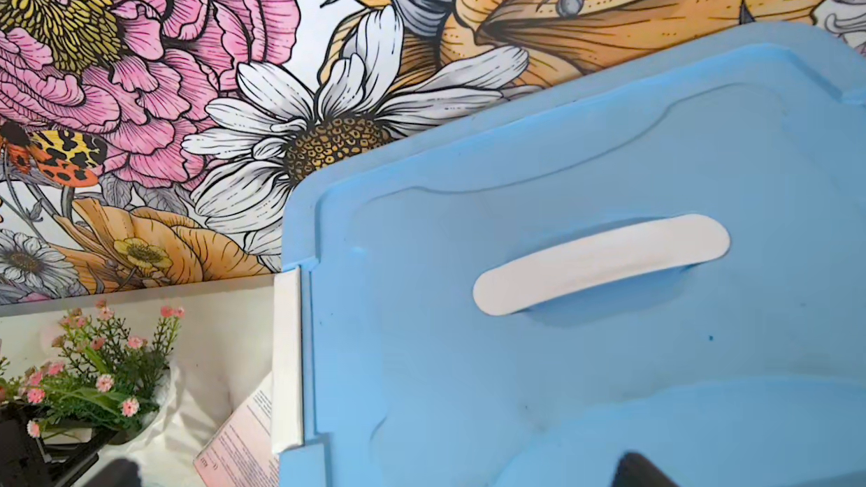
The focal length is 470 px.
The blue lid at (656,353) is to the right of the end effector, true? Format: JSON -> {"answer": true}
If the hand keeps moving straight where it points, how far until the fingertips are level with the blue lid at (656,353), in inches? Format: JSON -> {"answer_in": 3.3}
